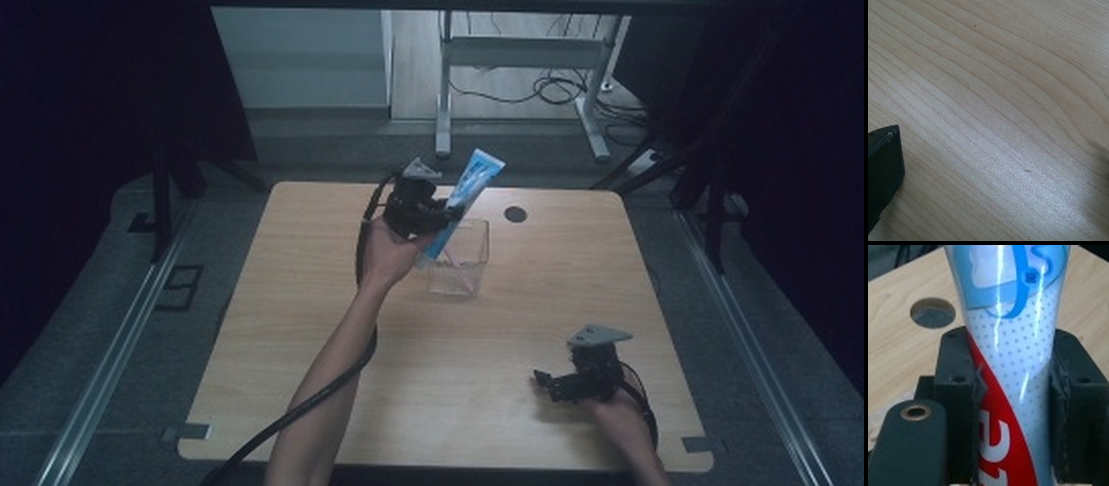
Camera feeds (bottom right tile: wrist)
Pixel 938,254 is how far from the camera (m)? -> 0.456 m
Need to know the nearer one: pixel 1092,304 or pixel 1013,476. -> pixel 1013,476
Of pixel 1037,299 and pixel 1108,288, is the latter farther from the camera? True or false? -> true
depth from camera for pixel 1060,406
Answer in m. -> 0.083 m
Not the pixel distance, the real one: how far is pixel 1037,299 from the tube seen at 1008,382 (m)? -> 0.021 m
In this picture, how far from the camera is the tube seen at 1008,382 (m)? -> 0.090 m
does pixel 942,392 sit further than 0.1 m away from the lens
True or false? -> false
